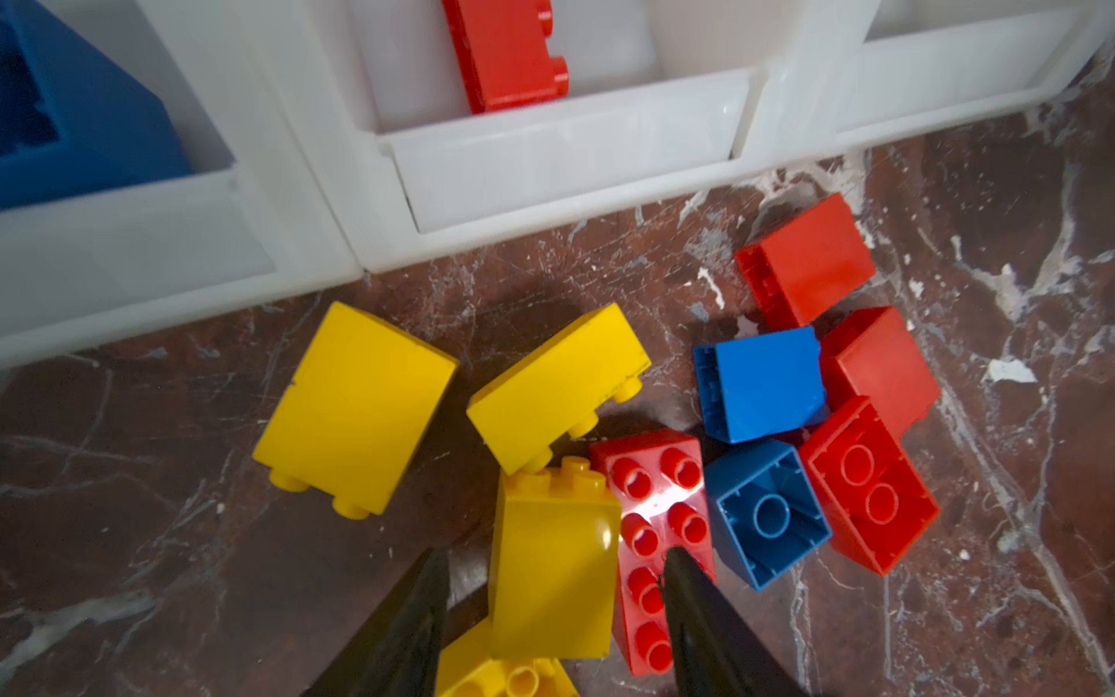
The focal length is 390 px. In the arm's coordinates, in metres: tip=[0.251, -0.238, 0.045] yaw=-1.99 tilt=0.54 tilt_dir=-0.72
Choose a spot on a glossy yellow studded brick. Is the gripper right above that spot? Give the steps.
Glossy yellow studded brick: pixel (552, 594)
Spot straight below the gripper: (545, 554)
Error right in the image: about 0.002 m
Error up in the image: about -0.009 m
Image right, in the arm's axes = (cos(yaw), sin(yaw)) = (cos(-1.99), sin(-1.99)) = (-0.407, -0.913)
Image up, in the arm's axes = (-sin(yaw), cos(yaw)) = (0.913, -0.407)
Move = error right * image right + error up * image up = 0.002 * (-0.407, -0.913) + (-0.009) * (0.913, -0.407) = (-0.009, 0.002) m
Target = tip + move = (0.251, -0.238) + (-0.009, 0.002) = (0.242, -0.236) m
Length of the move = sqrt((-0.009)^2 + 0.002^2) = 0.009 m
Lined up (within 0.02 m)? 0.009 < 0.02, so yes
